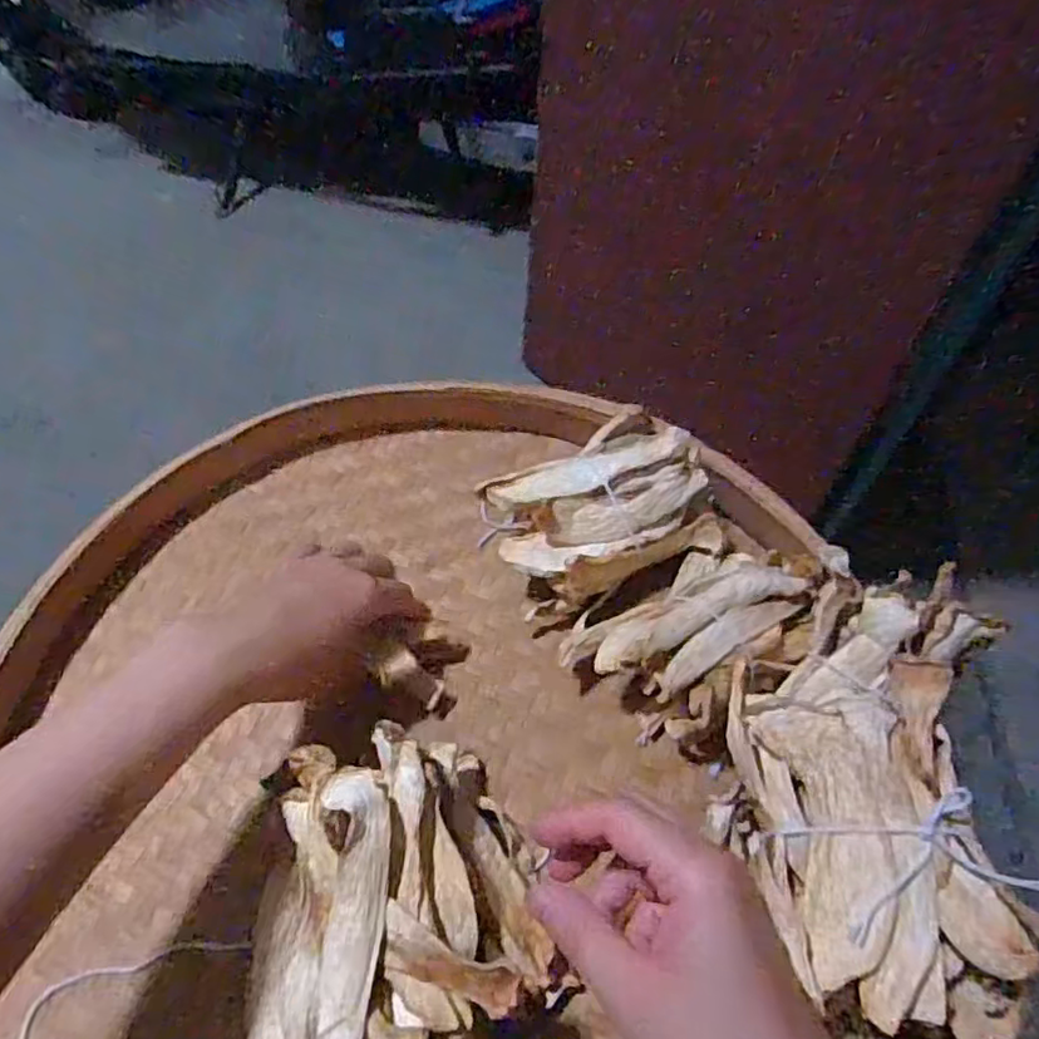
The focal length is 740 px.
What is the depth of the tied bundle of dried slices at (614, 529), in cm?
50.3
